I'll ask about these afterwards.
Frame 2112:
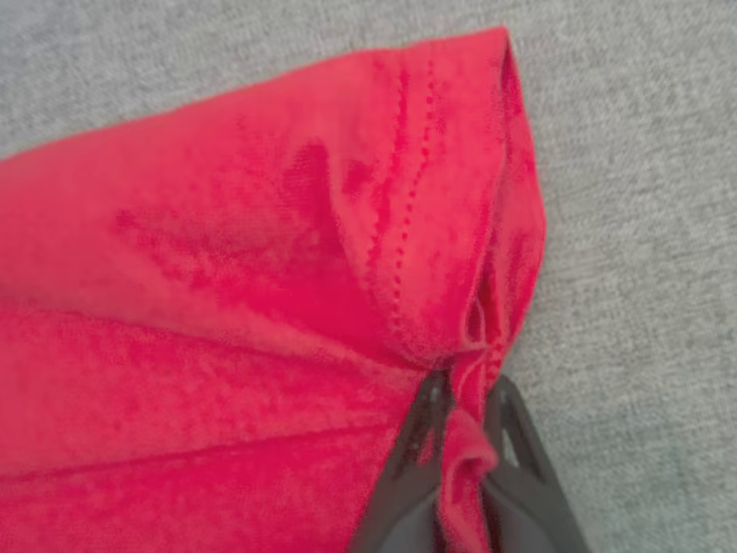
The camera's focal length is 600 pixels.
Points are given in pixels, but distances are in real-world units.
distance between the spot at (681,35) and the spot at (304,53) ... 2.8 in
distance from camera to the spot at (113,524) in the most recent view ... 4.2 in
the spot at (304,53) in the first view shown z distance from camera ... 4.8 in
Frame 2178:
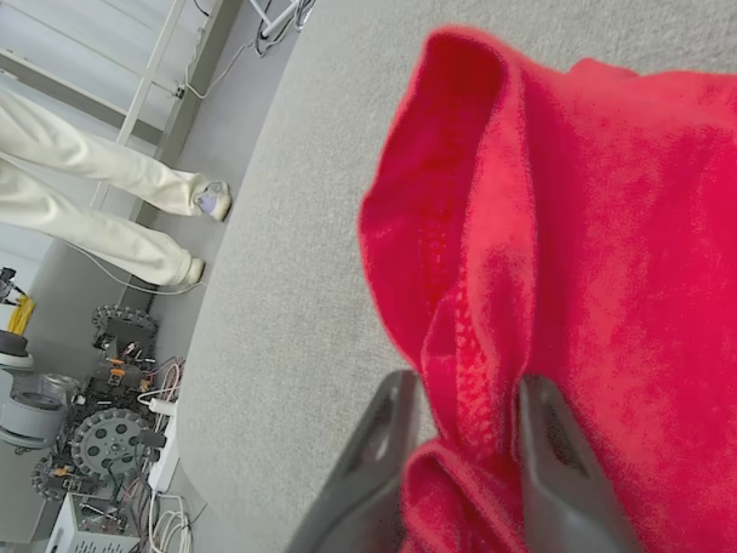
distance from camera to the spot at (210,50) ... 112.3 in
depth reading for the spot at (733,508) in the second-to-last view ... 3.5 in
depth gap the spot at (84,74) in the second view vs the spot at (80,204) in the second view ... 33.4 in
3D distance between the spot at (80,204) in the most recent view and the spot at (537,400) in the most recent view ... 77.3 in
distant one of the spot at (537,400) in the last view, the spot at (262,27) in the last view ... the spot at (262,27) in the last view
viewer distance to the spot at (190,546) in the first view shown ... 4.0 in
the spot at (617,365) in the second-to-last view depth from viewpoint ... 3.8 in
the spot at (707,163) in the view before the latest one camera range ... 3.9 in
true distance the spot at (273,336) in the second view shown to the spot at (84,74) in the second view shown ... 107.0 in
